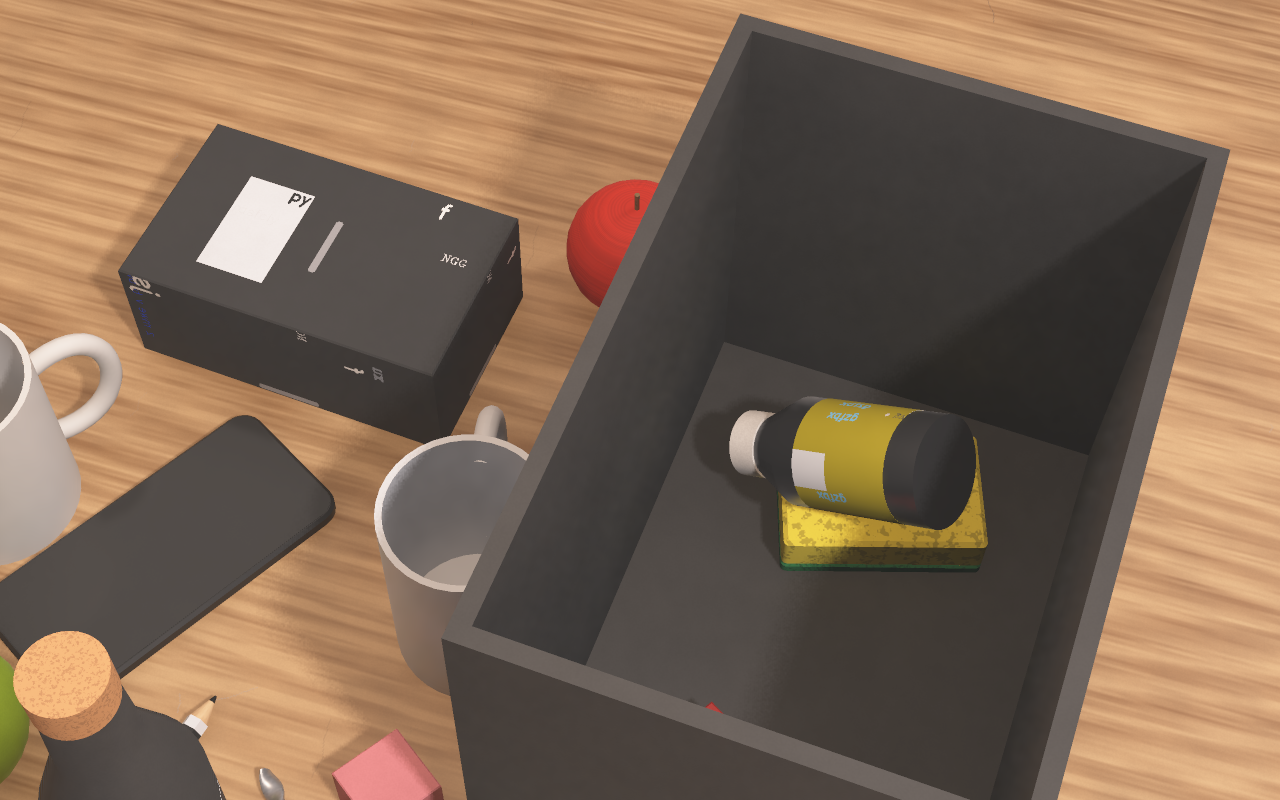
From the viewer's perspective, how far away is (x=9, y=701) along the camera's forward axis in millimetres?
791

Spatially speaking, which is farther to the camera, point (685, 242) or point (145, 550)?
point (145, 550)

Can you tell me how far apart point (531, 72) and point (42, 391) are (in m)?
0.34

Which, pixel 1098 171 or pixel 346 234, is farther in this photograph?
pixel 346 234

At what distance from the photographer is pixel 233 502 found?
89.1 centimetres

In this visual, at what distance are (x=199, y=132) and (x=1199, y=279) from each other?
0.53 meters

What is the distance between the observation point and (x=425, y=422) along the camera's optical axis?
90.1 cm

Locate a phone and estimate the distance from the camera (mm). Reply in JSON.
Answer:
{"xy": [169, 547], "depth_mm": 877}

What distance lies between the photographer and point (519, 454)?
79.8 centimetres

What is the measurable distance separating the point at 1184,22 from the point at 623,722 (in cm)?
64.1

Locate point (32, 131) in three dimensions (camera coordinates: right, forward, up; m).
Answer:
(-0.325, 1.025, 0.144)

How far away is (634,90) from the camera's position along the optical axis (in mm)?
1047

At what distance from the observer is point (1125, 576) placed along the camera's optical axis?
88.6cm

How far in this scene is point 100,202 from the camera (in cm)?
99.9

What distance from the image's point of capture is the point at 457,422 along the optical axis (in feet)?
3.04

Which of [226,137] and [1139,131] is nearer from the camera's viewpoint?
[1139,131]

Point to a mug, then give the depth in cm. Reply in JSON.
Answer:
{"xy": [42, 441], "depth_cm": 84.4}

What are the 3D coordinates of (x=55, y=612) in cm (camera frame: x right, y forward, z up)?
(-26.2, 85.8, -9.5)

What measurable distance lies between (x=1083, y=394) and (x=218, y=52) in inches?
19.98
